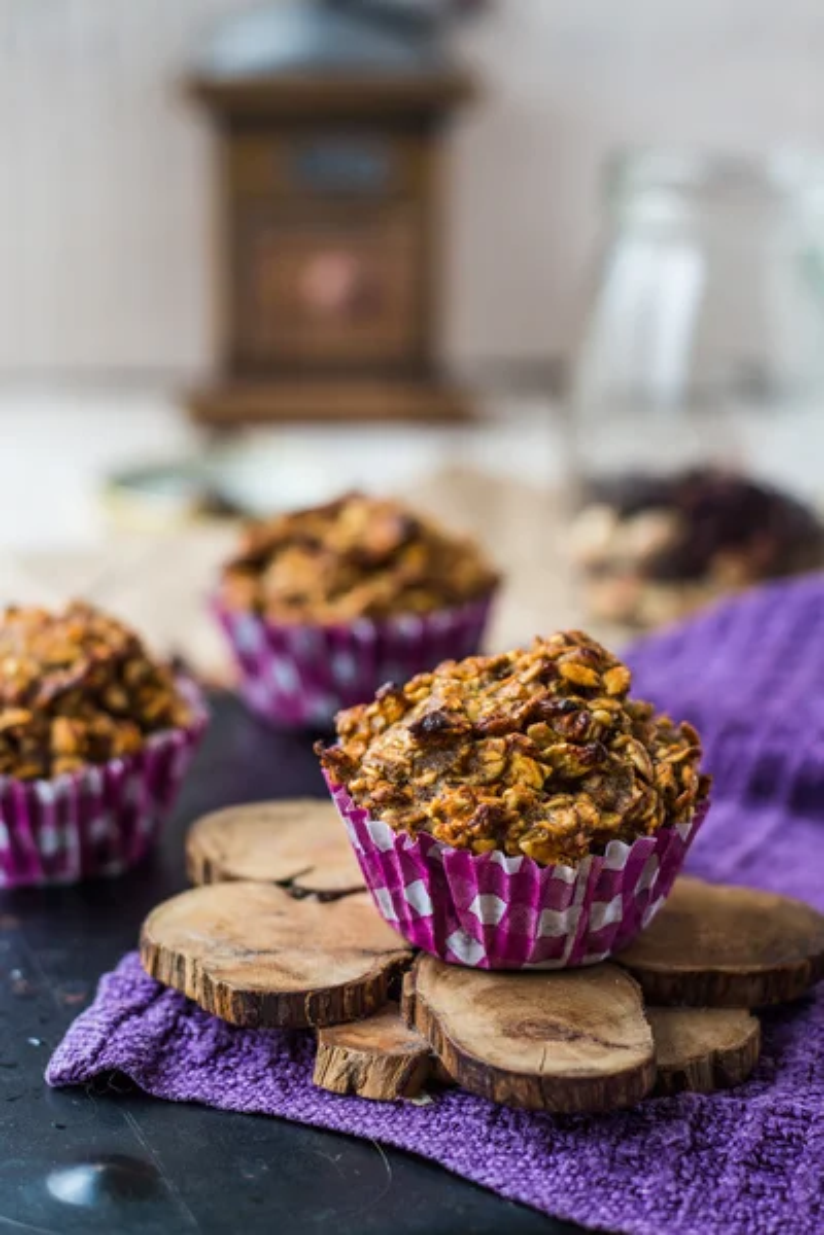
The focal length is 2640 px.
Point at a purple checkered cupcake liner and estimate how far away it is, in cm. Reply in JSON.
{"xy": [513, 894], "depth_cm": 48.1}
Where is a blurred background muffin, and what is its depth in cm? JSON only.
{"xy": [347, 604], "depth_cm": 69.2}
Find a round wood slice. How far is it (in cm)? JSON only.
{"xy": [272, 954], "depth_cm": 49.5}
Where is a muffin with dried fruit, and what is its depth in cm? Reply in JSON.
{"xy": [520, 805], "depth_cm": 48.1}
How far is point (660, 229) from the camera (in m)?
0.85
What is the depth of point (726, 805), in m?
0.63
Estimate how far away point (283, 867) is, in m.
0.54
